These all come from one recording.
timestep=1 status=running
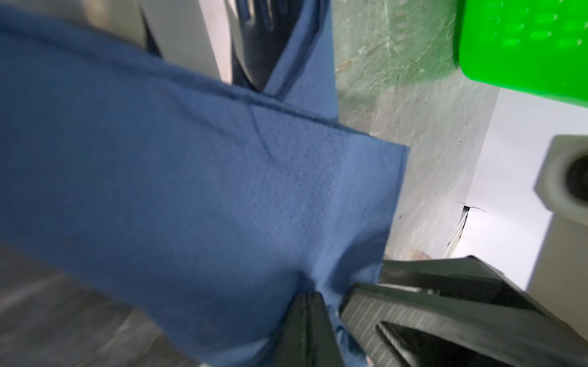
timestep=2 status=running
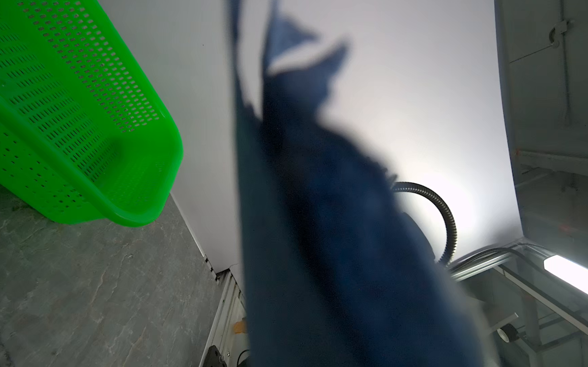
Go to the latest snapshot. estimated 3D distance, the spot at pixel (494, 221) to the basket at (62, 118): 1066 mm.
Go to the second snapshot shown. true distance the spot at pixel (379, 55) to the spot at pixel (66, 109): 640 mm.
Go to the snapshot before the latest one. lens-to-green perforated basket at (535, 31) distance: 117 mm.
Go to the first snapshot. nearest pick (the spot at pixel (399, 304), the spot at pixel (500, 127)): The spot at pixel (399, 304).
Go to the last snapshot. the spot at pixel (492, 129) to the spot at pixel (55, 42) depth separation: 312 mm.
